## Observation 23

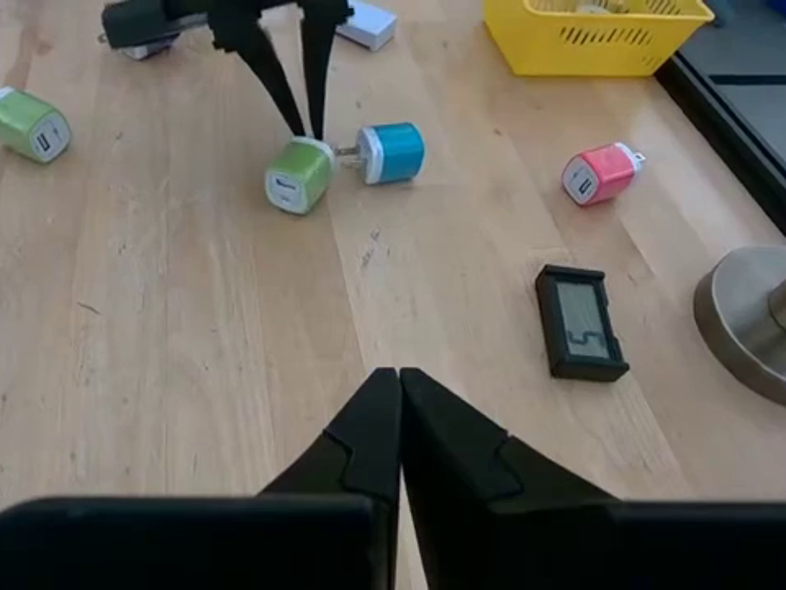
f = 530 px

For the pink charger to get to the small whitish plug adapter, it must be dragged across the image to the left.
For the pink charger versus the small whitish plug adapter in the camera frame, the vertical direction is down.
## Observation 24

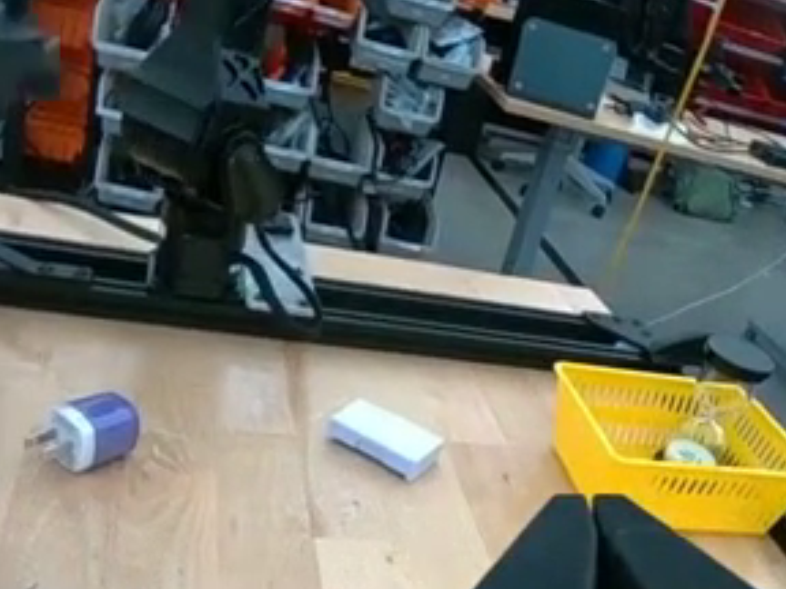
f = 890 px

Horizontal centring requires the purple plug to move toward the right.
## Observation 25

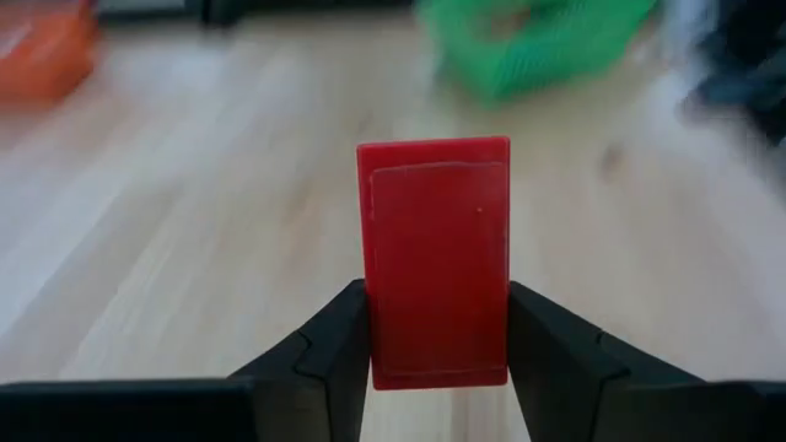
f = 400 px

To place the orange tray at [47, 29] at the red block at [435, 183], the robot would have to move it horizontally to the right in the image.
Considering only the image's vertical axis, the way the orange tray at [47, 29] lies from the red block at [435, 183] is up.
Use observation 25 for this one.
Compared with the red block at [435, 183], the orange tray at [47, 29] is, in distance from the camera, farther.
